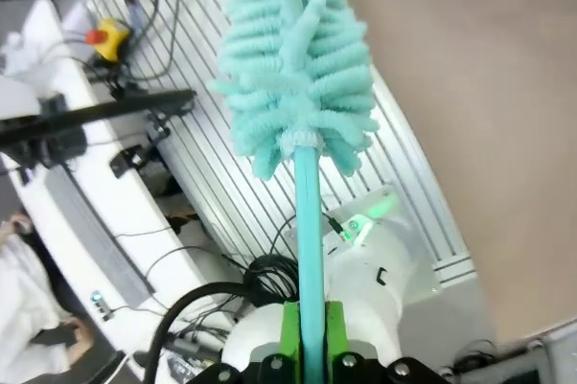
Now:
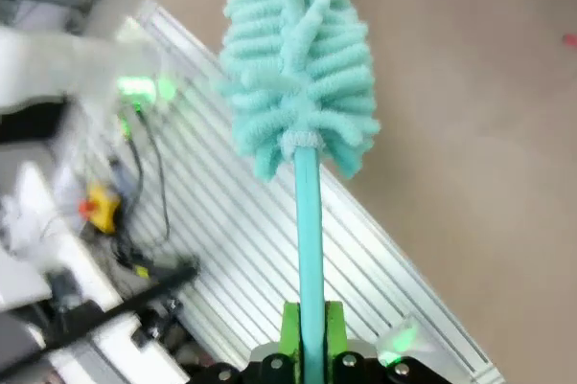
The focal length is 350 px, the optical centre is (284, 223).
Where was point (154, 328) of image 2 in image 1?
[136, 156]
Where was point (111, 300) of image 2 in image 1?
[99, 128]
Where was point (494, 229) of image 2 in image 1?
[490, 101]
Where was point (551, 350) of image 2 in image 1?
[522, 241]
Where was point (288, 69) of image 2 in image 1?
moved
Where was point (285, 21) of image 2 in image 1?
moved
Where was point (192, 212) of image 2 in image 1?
[198, 47]
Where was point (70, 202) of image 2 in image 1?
[78, 31]
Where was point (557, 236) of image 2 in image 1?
[547, 128]
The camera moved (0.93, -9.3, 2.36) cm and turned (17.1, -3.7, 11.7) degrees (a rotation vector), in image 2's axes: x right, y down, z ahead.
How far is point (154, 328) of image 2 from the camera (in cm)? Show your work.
Same point in image 1: (136, 156)
Lens distortion: too large to triangulate
Depth ≈ 71.3 cm
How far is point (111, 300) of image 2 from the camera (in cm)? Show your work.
Same point in image 1: (99, 128)
Lens distortion: too large to triangulate
Depth ≈ 74.3 cm
